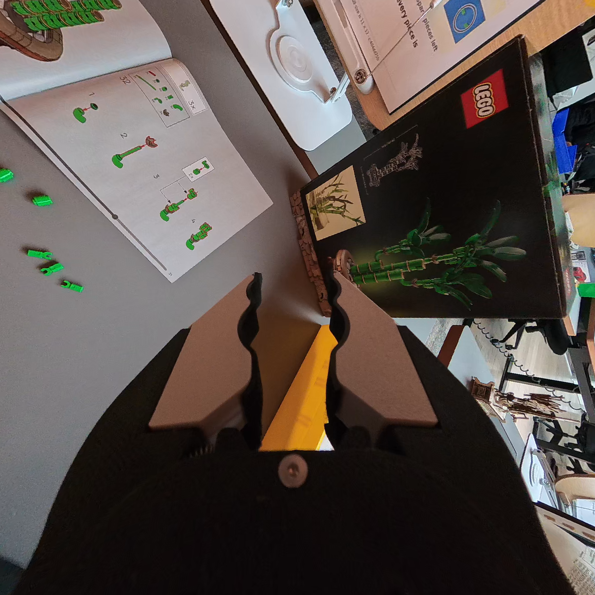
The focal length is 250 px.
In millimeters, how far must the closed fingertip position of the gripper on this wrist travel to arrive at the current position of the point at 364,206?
170

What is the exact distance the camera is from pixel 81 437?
8.91 inches

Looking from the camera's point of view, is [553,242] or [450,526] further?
[553,242]

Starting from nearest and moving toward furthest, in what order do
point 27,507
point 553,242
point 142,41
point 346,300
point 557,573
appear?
point 557,573 < point 346,300 < point 553,242 < point 27,507 < point 142,41

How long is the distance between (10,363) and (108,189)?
6.81 inches

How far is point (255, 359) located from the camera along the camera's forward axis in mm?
80

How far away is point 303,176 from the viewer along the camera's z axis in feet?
1.27

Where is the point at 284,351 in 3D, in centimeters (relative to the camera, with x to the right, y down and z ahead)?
(-1.9, 7.6, 35.2)

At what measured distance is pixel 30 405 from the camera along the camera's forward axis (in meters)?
0.21

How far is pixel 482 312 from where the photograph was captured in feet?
0.73

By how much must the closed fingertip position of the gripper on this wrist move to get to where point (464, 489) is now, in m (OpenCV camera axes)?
(0.036, 0.052, -0.102)

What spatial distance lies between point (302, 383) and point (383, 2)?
1.338ft

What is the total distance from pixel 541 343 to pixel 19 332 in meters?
4.92

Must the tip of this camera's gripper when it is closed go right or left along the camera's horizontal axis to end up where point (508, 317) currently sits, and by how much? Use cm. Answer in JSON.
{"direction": "right", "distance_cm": 17.9}

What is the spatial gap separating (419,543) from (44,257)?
305mm

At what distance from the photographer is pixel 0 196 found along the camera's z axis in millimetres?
205

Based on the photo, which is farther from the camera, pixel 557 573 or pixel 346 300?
pixel 346 300

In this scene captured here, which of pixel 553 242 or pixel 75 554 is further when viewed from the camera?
pixel 553 242

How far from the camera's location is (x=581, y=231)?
1.32 m

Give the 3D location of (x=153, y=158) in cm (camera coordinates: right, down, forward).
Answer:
(-15.5, -15.0, 26.9)

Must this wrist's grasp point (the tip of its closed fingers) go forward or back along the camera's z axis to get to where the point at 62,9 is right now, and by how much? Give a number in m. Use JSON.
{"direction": "forward", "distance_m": 0.075}

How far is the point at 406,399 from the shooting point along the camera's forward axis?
68mm

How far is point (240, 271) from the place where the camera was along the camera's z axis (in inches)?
12.63

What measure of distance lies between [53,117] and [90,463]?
0.31m

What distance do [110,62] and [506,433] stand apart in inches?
45.16

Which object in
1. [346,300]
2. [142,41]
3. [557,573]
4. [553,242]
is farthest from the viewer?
[142,41]

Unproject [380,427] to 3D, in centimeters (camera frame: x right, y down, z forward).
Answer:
(2.1, 3.3, 6.3)
